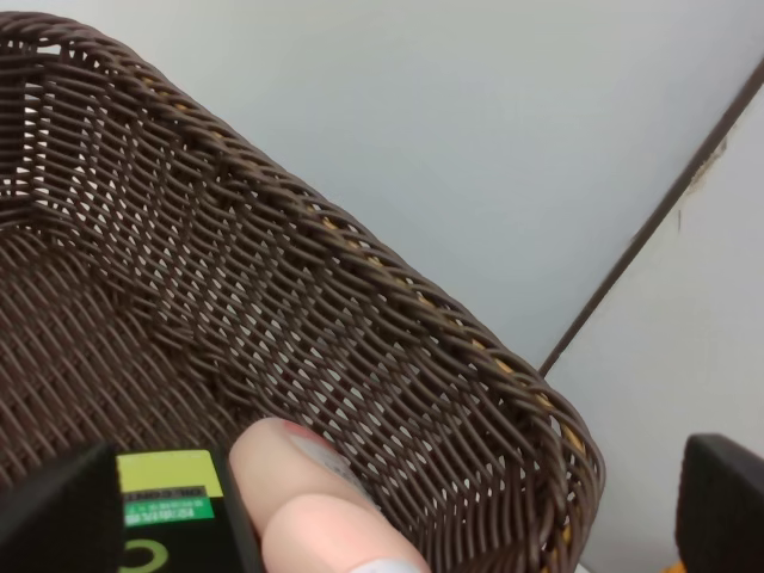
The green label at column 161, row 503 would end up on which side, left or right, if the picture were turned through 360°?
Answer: Left.
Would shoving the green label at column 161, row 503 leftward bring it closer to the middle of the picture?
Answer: No.
